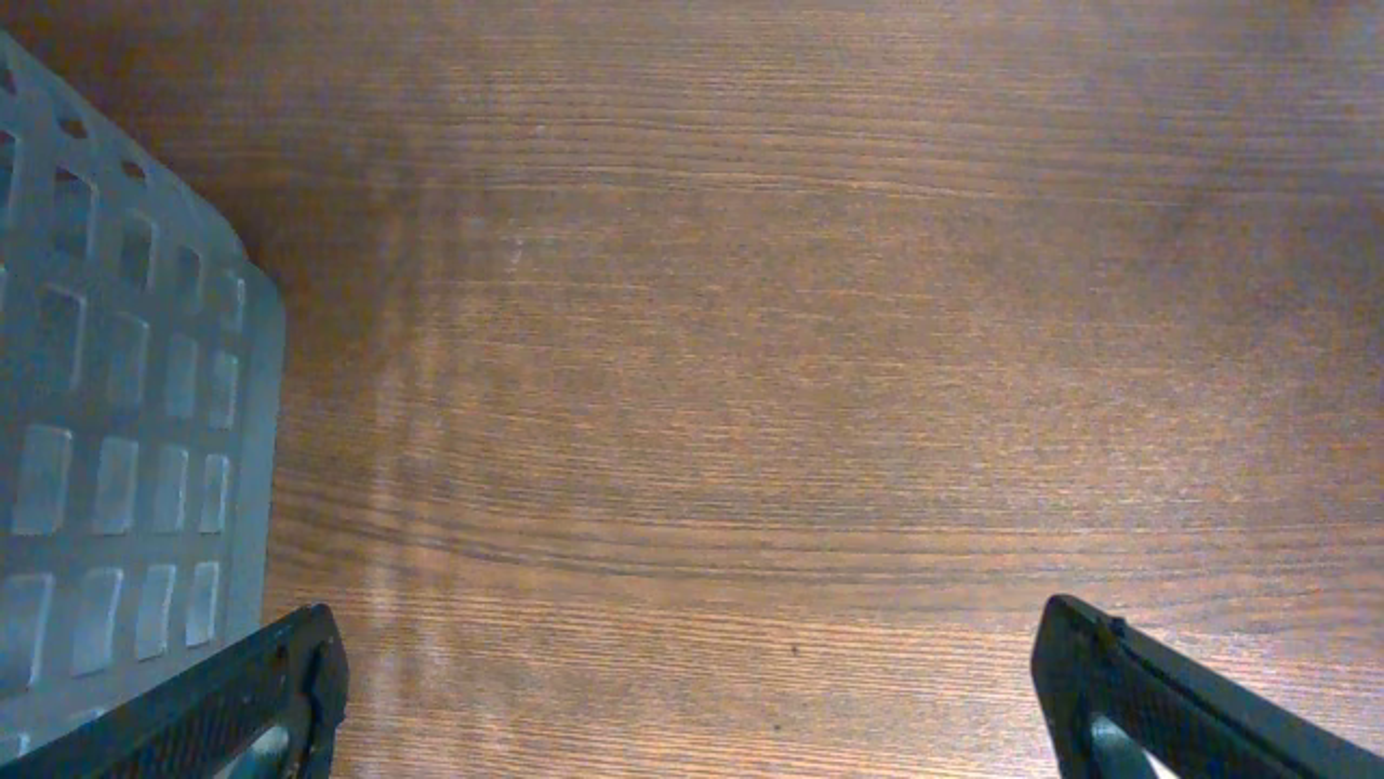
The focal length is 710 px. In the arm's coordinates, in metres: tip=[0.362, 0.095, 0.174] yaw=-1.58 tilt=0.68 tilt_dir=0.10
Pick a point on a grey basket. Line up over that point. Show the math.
Grey basket: at (141, 310)
Spot straight below the gripper: (733, 581)
Error right in the image ≈ -0.181 m
Error up in the image ≈ 0.082 m
Image right, in the arm's axes = (cos(yaw), sin(yaw)) = (cos(-1.58), sin(-1.58)) = (-0.009, -1.000)
Image up, in the arm's axes = (-sin(yaw), cos(yaw)) = (1.000, -0.009)
Move = error right · image right + error up · image up = -0.181 · (-0.009, -1.000) + 0.082 · (1.000, -0.009) = (0.084, 0.180) m
Target = tip + move = (0.362, 0.095) + (0.084, 0.180) = (0.446, 0.275) m
Length of the move = √(0.084² + 0.180²) = 0.199 m
Lined up before moving (within 0.02 m)? 0.199 ≥ 0.02, so no
